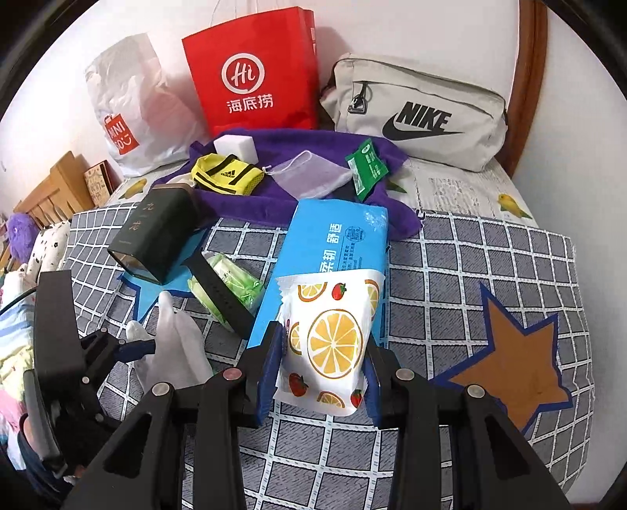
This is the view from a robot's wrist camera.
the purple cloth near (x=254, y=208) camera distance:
27.4 cm.
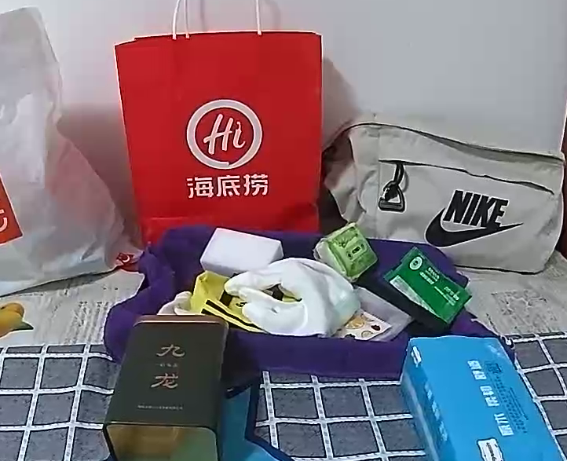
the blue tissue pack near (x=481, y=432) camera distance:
29.4 cm.
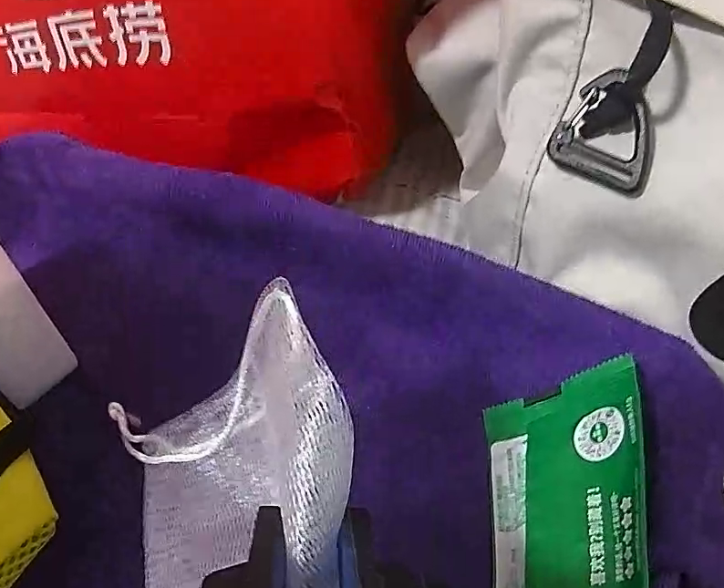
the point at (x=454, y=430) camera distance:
18.0 cm.
